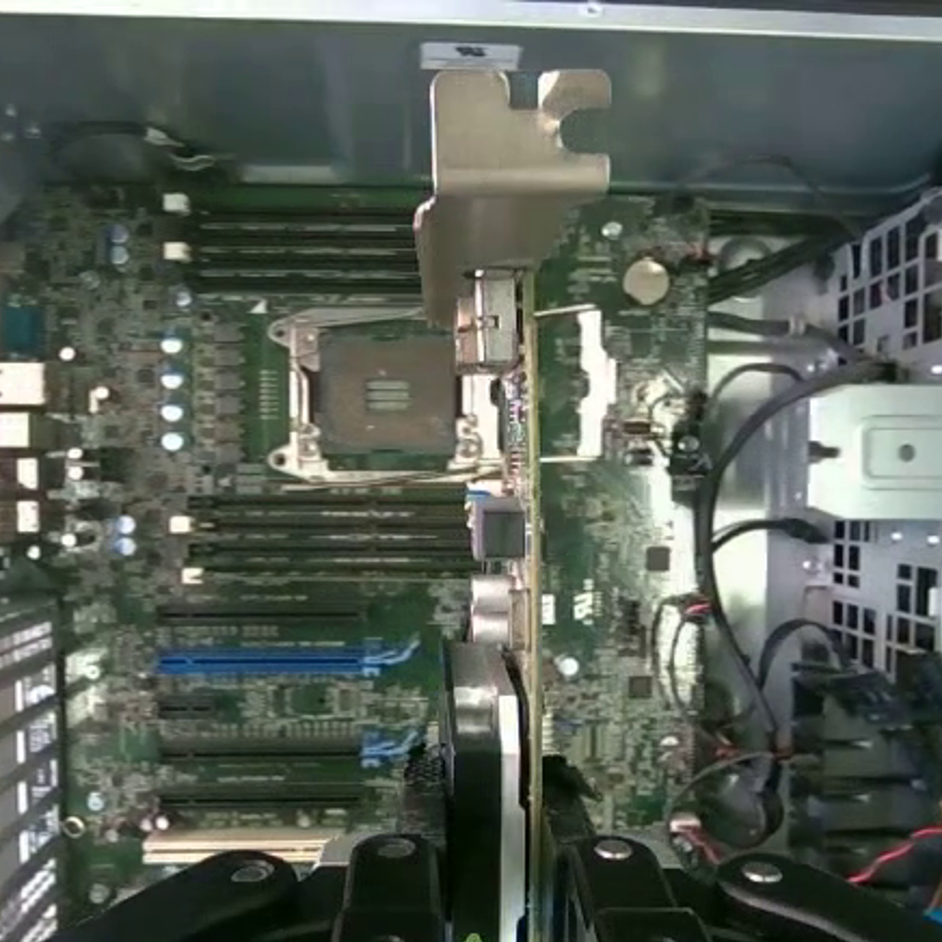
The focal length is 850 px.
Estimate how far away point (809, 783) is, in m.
0.329
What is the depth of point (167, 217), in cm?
35.8
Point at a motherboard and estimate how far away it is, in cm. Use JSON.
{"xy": [251, 459], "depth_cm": 37.2}
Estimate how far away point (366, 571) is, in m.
0.375
